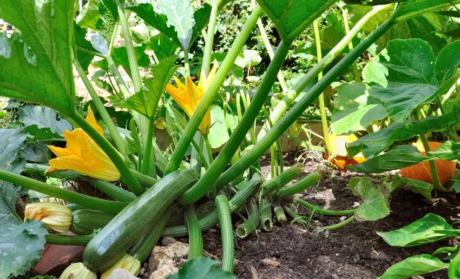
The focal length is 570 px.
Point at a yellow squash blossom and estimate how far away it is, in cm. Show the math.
Pixel: (84, 154)
Edges: (48, 145), (120, 176)
Apparent size = √((120 - 48)² + (176 - 145)²) = 78 px
Physical size ≈ 12.8 cm
Distance = focal length · physical size / apparent size = 570 · 12.8 / 78 = 93.5 cm
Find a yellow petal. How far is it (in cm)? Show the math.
Pixel: (93, 121)
Edges: (87, 107), (101, 134)
Apparent size = √((101 - 87)² + (134 - 107)²) = 30 px
Physical size ≈ 5.2 cm
Distance = focal length · physical size / apparent size = 570 · 5.2 / 30 = 98.8 cm
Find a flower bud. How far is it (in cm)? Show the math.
Pixel: (50, 215)
Edges: (25, 207), (71, 221)
Apparent size = √((71 - 25)² + (221 - 207)²) = 48 px
Physical size ≈ 7.7 cm
Distance = focal length · physical size / apparent size = 570 · 7.7 / 48 = 91.4 cm
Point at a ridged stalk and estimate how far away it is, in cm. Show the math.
Pixel: (303, 103)
Edges: (217, 185), (402, 4)
Apparent size = √((402 - 217)² + (185 - 4)²) = 259 px
Physical size ≈ 43.8 cm
Distance = focal length · physical size / apparent size = 570 · 43.8 / 259 = 96.4 cm
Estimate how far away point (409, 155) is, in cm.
96.0
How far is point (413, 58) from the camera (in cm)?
100.9
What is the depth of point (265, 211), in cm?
107.6
